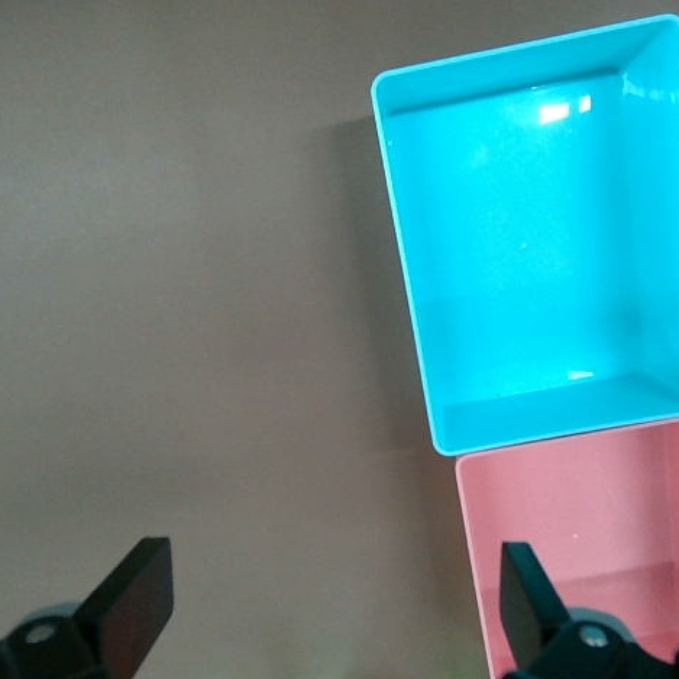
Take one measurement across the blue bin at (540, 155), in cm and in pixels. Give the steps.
Actual size ≈ 31.3 cm
Edge pixels: (525, 44), (593, 429)
Size in pixels = √((593 − 525)² + (429 − 44)²) = 391 px
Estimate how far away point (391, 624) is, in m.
0.644
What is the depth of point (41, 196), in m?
0.545
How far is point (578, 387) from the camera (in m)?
0.569
